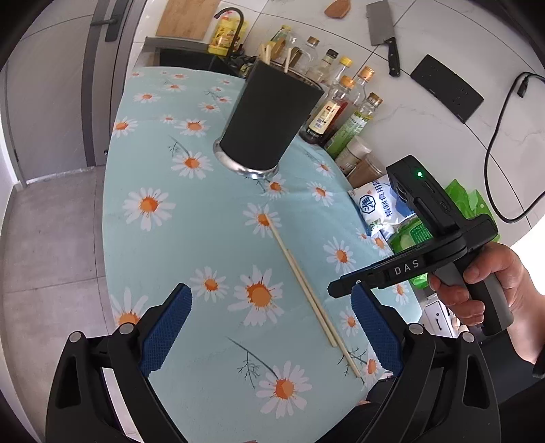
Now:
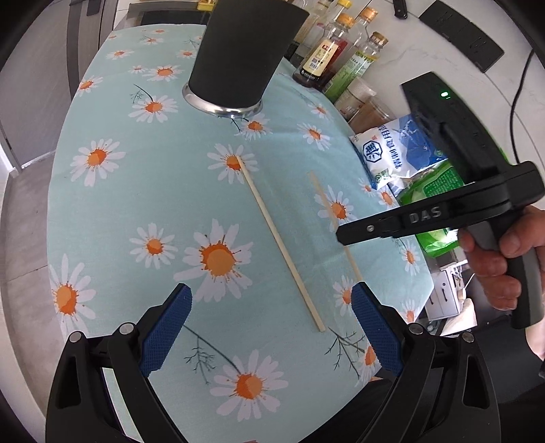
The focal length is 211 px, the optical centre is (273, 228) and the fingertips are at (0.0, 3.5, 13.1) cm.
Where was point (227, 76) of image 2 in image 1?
[256, 144]
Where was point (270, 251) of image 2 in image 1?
[295, 289]
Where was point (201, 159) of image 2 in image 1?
[239, 216]
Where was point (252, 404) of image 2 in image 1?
[286, 403]
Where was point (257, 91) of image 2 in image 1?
[276, 156]
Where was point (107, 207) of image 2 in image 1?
[166, 251]
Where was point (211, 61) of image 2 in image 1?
[242, 130]
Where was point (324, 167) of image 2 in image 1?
[329, 221]
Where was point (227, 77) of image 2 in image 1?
[255, 145]
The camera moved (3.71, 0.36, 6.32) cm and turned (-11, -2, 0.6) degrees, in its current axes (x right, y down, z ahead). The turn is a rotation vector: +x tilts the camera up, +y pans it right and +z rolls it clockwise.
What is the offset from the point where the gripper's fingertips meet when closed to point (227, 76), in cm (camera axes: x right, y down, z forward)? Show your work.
Same point in image 1: (256, 144)
Lens distortion: too large to triangulate
Depth by eye ≈ 18.9 cm
Right of the camera ≈ -5.2 cm
Down from the camera ≈ -17.2 cm
Offset = (right, down, depth) - fingertips = (-5.2, -17.2, 18.9) - (0.0, 3.5, 13.1) = (-5.2, -20.7, 5.8) cm
Between the fingers? no
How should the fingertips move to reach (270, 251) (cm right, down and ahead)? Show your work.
Same point in image 1: (295, 289)
Lens distortion: small
Corrected for the turn = (295, 289) rotated by (11, 2, -0.6) degrees = (302, 247)
Shift in x = 302 - 270 = 32 px
Pixels from centre = 302 - 273 = 29 px
Depth = (focal length × move right - pixels from centre × move ahead) / shift = (211 × 3.71 - 29 × 6.32) / 32 = (782.81 - 183.28) / 32 = 599.53 / 32 = 18.7 cm
Right of the camera = (x - centre x) × depth / focal length = (270 - 273) × 18.7 / 211 = -0.3 cm
Down from the camera = (y - centre y) × depth / focal length = (251 - 228) × 18.7 / 211 = 2.0 cm
Offset = (right, down, depth) - fingertips = (-0.3, 2.0, 18.7) - (0.0, 3.5, 13.1) = (-0.3, -1.5, 5.6) cm
Between the fingers? no
